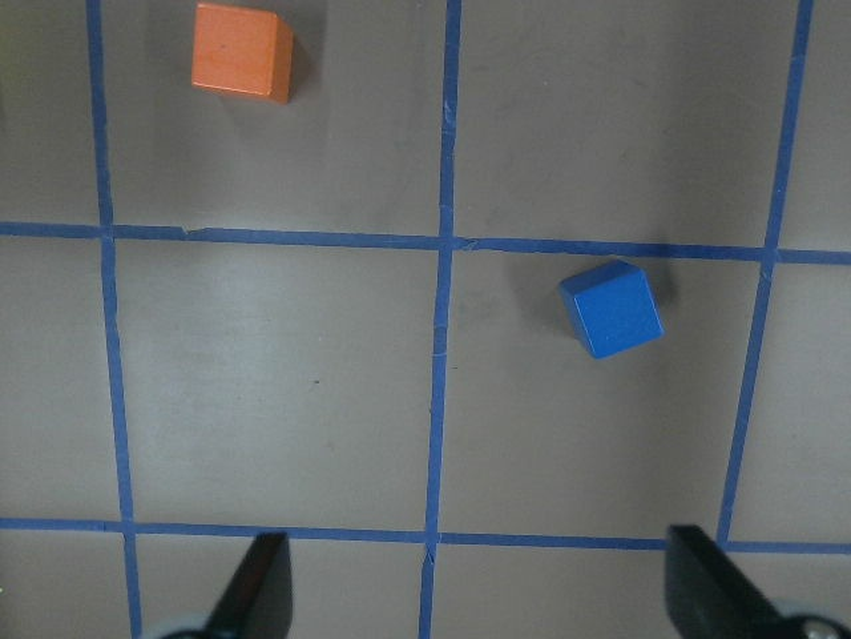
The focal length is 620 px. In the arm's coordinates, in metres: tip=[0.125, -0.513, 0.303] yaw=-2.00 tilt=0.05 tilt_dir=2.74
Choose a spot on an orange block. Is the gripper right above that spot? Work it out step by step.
Orange block: pixel (241, 51)
Where the gripper would land: (444, 331)
Gap right in the picture ≈ -0.121 m
Gap up in the picture ≈ 0.185 m
Picture right, in the arm's axes = (cos(yaw), sin(yaw)) = (cos(-2.00), sin(-2.00)) = (-0.416, -0.909)
Picture up, in the arm's axes = (-sin(yaw), cos(yaw)) = (0.909, -0.416)
Move = gap right * picture right + gap up * picture up = -0.121 * (-0.416, -0.909) + 0.185 * (0.909, -0.416) = (0.219, 0.033) m
New position = tip + move = (0.125, -0.513) + (0.219, 0.033) = (0.344, -0.480) m
Length of the move = sqrt(0.219^2 + 0.033^2) = 0.221 m
Lined up (within 0.02 m)? 0.221 >= 0.02, so no
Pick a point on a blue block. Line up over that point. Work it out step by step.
Blue block: pixel (609, 309)
Where the gripper would land: (444, 331)
Gap right in the picture ≈ 0.109 m
Gap up in the picture ≈ 0.021 m
Picture right, in the arm's axes = (cos(yaw), sin(yaw)) = (cos(-2.00), sin(-2.00)) = (-0.416, -0.909)
Picture up, in the arm's axes = (-sin(yaw), cos(yaw)) = (0.909, -0.416)
Move = gap right * picture right + gap up * picture up = 0.109 * (-0.416, -0.909) + 0.021 * (0.909, -0.416) = (-0.026, -0.108) m
New position = tip + move = (0.125, -0.513) + (-0.026, -0.108) = (0.099, -0.621) m
Length of the move = sqrt((-0.026)^2 + (-0.108)^2) = 0.111 m
Lined up before moving (within 0.02 m)? 0.111 >= 0.02, so no
